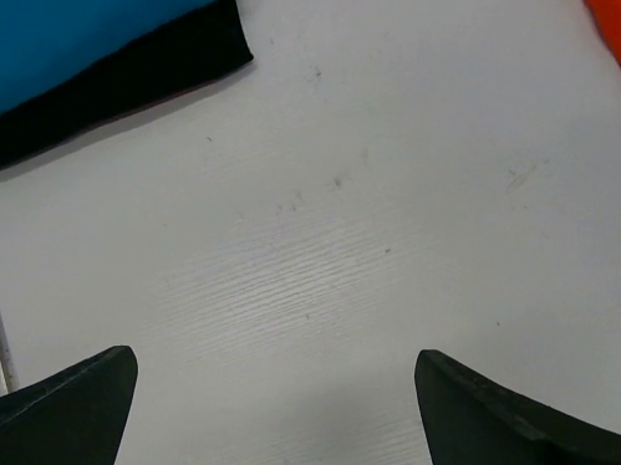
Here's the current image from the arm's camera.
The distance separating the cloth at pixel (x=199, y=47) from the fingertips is 28.0 centimeters.
